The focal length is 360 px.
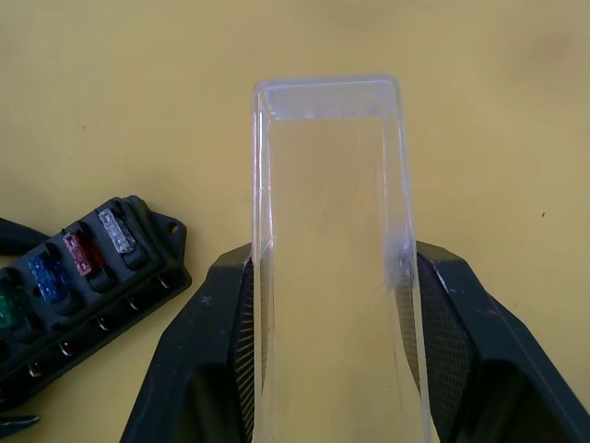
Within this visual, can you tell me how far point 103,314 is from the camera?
0.451 ft

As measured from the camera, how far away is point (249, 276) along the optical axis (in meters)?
0.079

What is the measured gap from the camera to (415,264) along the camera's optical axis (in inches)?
3.29

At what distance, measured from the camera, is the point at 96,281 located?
130 mm

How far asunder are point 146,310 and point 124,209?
0.040 m

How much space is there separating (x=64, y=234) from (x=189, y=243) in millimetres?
46

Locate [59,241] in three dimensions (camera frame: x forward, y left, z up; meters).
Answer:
(0.136, 0.088, -0.008)

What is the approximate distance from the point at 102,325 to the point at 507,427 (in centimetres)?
13.5

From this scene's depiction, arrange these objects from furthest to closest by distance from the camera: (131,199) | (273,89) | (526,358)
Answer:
(131,199)
(273,89)
(526,358)

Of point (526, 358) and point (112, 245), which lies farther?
point (112, 245)

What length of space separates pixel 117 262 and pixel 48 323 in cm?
3.2

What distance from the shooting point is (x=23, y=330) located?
127 millimetres

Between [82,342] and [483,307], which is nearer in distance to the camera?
[483,307]

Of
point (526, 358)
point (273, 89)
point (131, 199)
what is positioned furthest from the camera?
point (131, 199)

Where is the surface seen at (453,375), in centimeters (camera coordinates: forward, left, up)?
(6.4, -2.9, -2.8)

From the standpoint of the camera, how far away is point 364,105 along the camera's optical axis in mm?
105

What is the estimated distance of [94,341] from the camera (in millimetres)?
140

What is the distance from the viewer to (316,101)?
0.333 ft

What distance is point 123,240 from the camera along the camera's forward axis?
0.438 feet

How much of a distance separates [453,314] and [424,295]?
0.043 ft

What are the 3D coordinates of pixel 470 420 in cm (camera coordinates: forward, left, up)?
(6.2, -3.1, -3.5)

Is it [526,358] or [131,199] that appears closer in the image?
[526,358]

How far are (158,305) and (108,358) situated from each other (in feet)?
0.105
